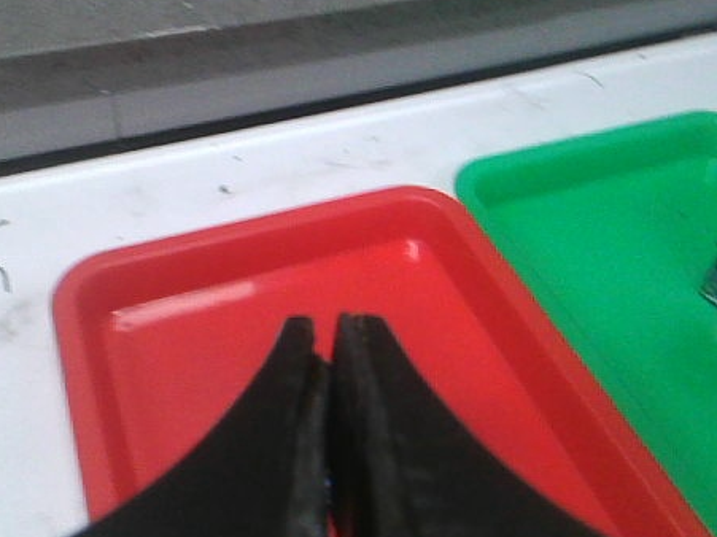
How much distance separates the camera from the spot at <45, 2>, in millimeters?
around 520 millimeters
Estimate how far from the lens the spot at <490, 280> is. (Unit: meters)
around 0.472 meters
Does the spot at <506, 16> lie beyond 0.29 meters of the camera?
yes
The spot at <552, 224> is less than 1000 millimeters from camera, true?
yes
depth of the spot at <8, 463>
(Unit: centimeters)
around 39.7 centimeters
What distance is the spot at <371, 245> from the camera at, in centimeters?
around 51.4 centimeters
